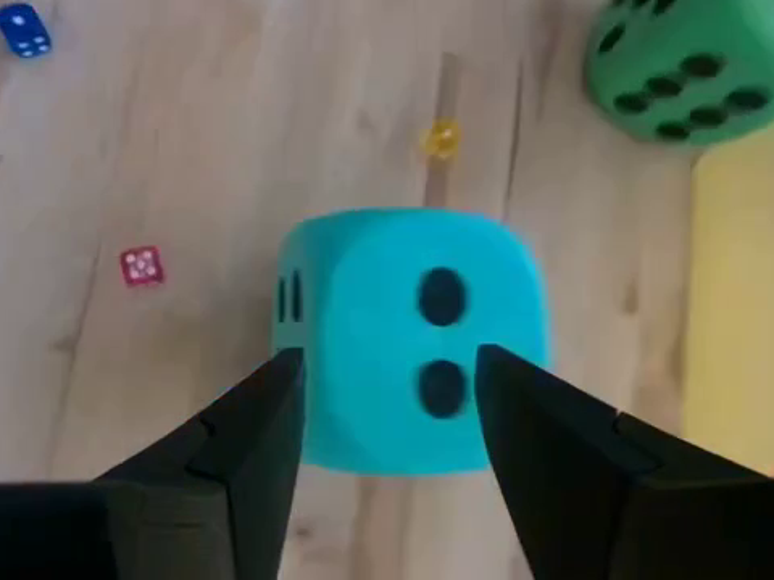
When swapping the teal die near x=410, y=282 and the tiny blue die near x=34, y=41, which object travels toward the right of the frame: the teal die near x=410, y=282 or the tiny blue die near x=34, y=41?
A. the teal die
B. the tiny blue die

B

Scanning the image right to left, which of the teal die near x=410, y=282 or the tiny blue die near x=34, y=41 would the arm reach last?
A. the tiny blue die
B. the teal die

A

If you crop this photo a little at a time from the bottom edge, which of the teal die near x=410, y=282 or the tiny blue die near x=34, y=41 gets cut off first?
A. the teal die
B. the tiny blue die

A

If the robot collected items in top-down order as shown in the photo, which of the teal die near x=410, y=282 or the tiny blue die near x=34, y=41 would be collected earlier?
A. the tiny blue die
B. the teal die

A

